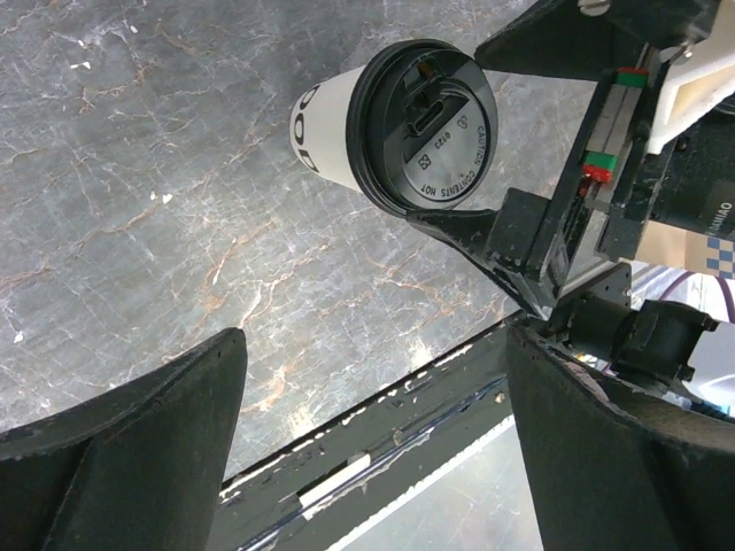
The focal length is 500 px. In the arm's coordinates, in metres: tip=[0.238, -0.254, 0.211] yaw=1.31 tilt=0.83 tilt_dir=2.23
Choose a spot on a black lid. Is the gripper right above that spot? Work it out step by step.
Black lid: at (420, 132)
Spot straight below the gripper: (199, 239)
Offset right in the image ≈ 0.082 m
Offset up in the image ≈ 0.062 m
Image right, in the arm's axes = (cos(yaw), sin(yaw)) = (cos(1.31), sin(1.31)) = (0.258, 0.966)
Image up, in the arm's axes = (-sin(yaw), cos(yaw)) = (-0.966, 0.258)
Move = offset right × image right + offset up × image up = 0.082 × (0.258, 0.966) + 0.062 × (-0.966, 0.258) = (-0.039, 0.095) m
Target = tip + move = (0.238, -0.254) + (-0.039, 0.095) = (0.199, -0.159) m
Length of the move = √((-0.039)² + 0.095²) = 0.103 m
Lined up (within 0.02 m)? 0.103 ≥ 0.02, so no
